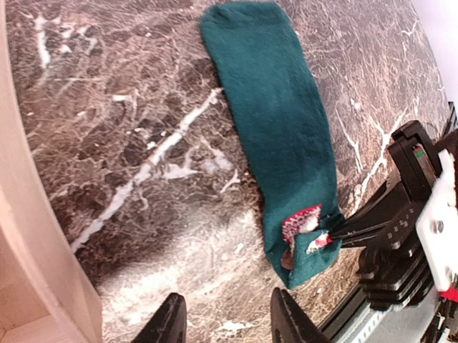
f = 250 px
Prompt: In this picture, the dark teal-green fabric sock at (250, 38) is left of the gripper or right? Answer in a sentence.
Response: Relative to the gripper, the dark teal-green fabric sock at (250, 38) is on the right.

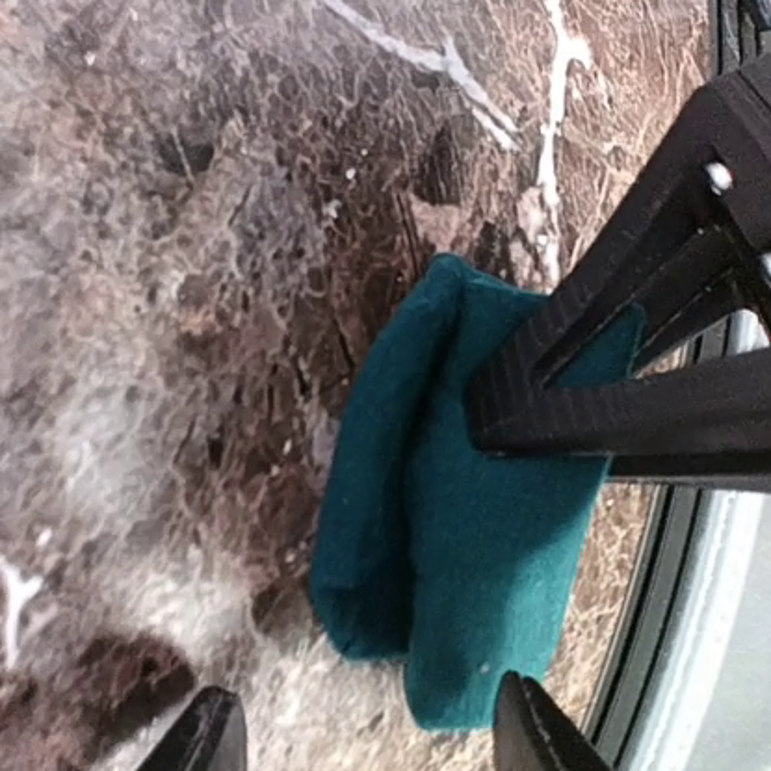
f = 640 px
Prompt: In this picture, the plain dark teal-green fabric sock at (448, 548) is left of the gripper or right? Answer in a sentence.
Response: Relative to the gripper, the plain dark teal-green fabric sock at (448, 548) is on the right.

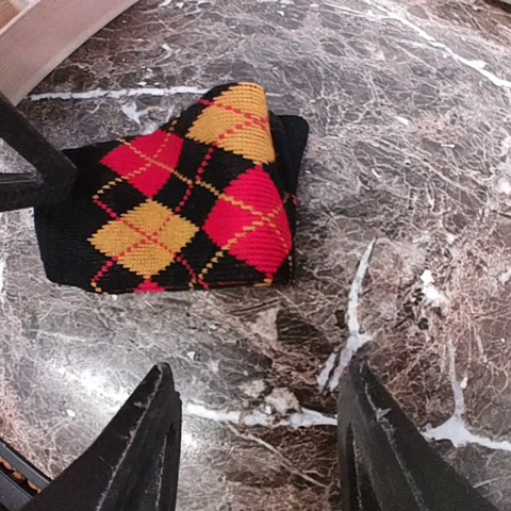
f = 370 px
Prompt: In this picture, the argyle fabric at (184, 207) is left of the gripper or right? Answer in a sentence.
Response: Relative to the gripper, the argyle fabric at (184, 207) is on the left.

